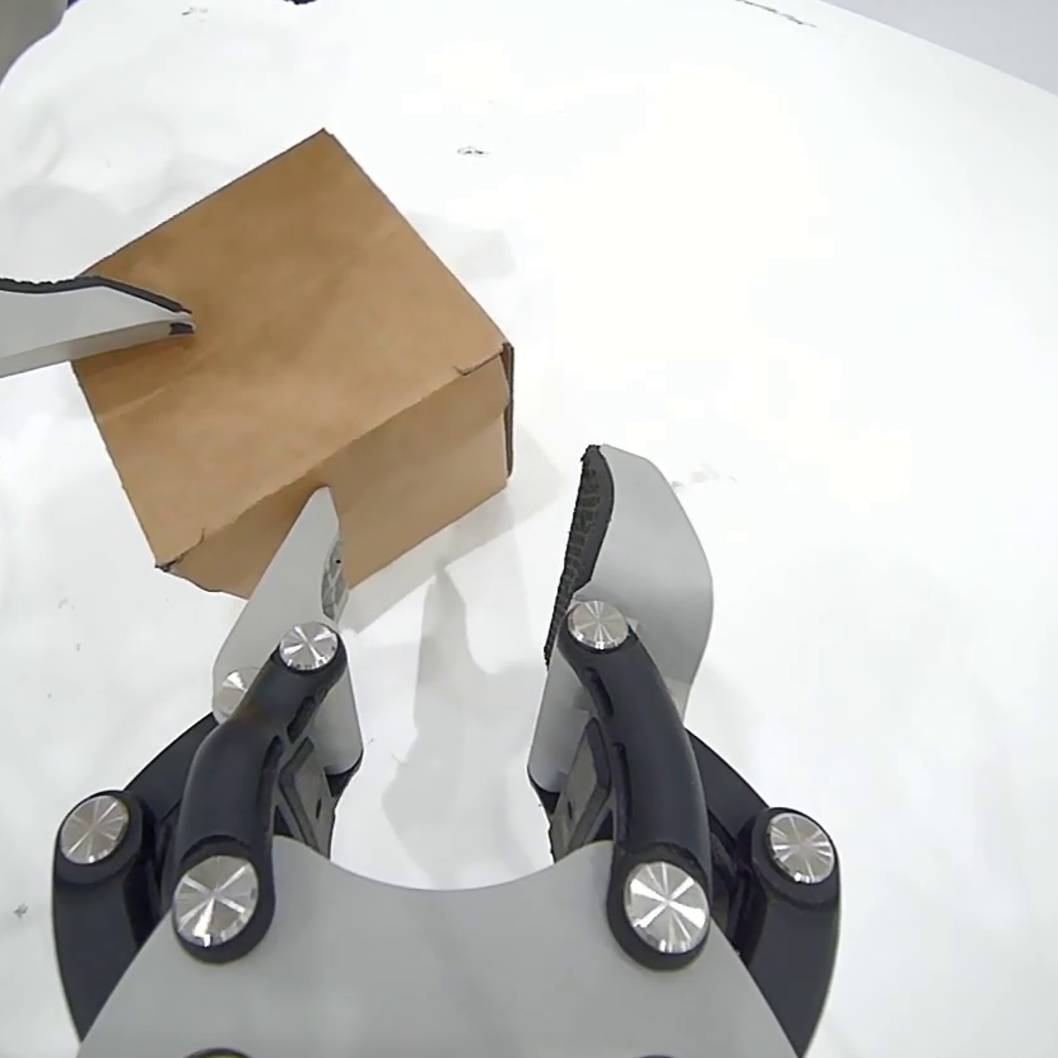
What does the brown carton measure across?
3.1 in

